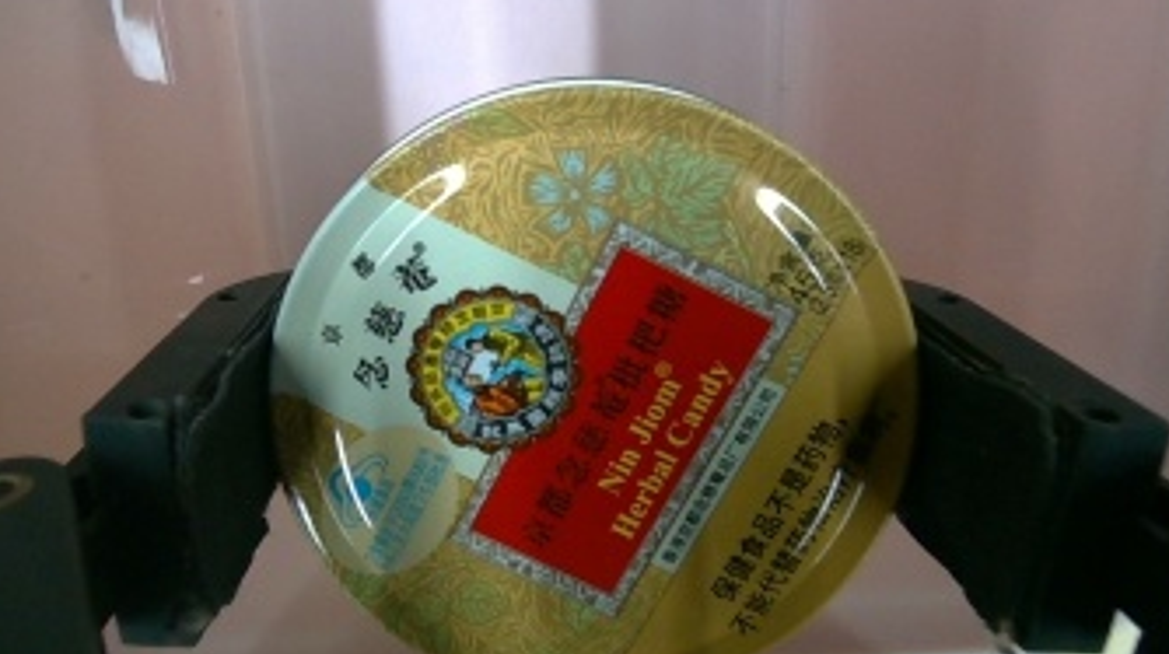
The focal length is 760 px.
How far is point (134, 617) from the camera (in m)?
0.067
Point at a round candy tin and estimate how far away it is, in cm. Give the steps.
Pixel: (593, 368)
Endpoints: (274, 382), (911, 382)
Size in pixels = 911 - 274 = 637 px
True size ≈ 6.2 cm
Distance = focal length * true size / size in pixels = 760 * 6.2 / 637 = 7.4 cm
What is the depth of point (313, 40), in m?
0.197
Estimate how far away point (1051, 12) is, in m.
0.203
